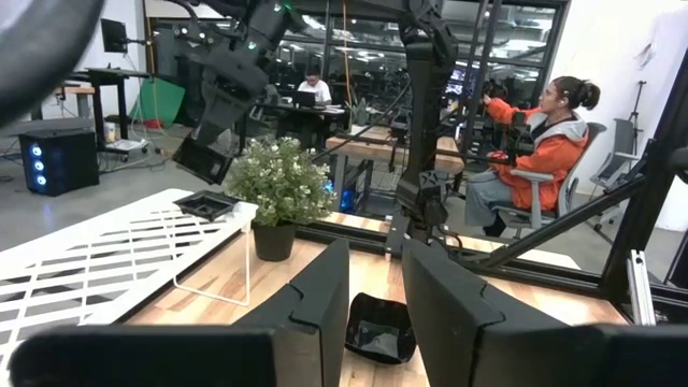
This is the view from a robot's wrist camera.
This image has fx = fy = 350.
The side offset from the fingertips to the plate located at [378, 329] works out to 3.1 centimeters right.
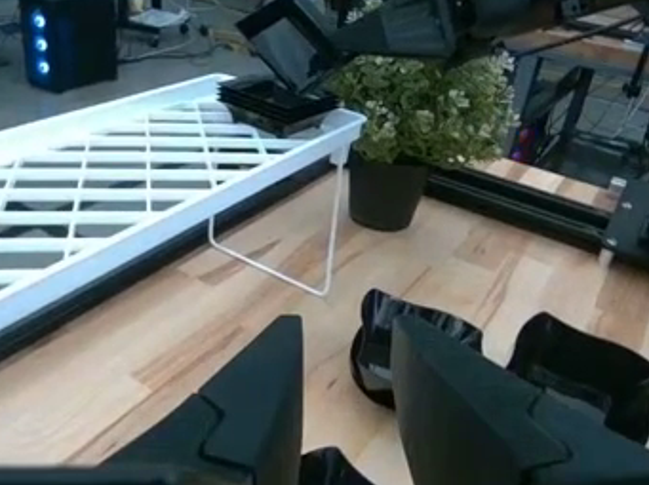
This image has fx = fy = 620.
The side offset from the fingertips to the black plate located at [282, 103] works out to 1.9 centimeters left.
